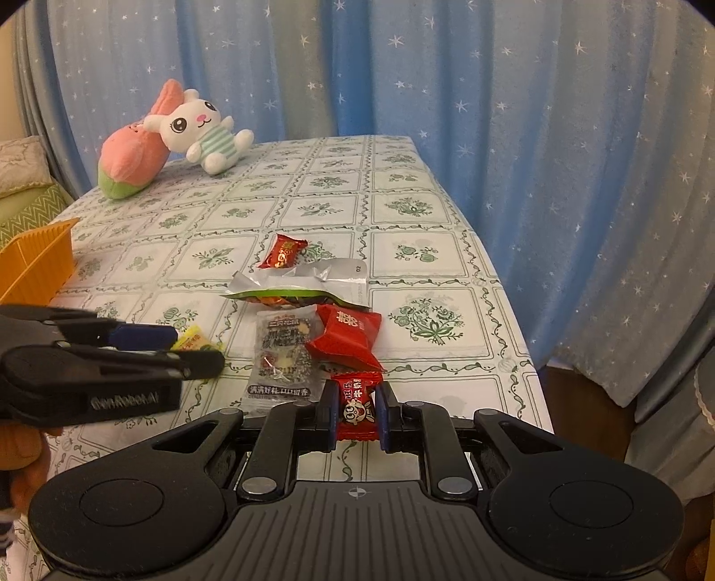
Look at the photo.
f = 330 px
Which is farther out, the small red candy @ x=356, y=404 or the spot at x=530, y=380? The spot at x=530, y=380.
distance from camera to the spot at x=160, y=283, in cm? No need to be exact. 29 cm.
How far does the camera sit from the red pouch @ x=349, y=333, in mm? 201 mm.
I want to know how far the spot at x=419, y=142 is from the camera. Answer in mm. 675 mm.
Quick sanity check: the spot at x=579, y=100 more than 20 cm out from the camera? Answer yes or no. Yes.
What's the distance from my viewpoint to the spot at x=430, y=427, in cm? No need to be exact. 8 cm.
